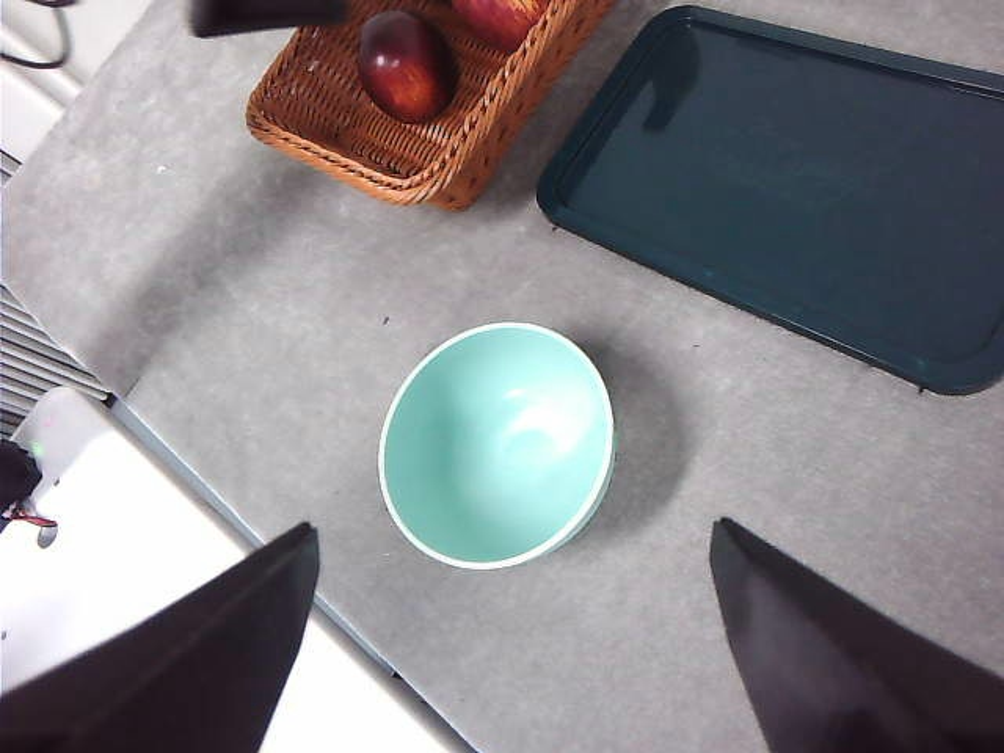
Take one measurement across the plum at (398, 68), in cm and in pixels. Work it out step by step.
Actual size ≈ 6.5 cm
Edge pixels: (358, 68), (455, 68)
Size in the image = 455 - 358 = 97 px
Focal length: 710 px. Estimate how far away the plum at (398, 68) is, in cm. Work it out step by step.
Depth = focal length × actual size / size in the image = 710 × 6.5 / 97 = 47.6 cm
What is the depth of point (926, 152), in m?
0.36
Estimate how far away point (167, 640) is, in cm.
8.3
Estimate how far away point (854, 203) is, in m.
0.36
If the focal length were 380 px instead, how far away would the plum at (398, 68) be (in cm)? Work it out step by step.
Depth = focal length × actual size / size in the image = 380 × 6.5 / 97 = 25.5 cm
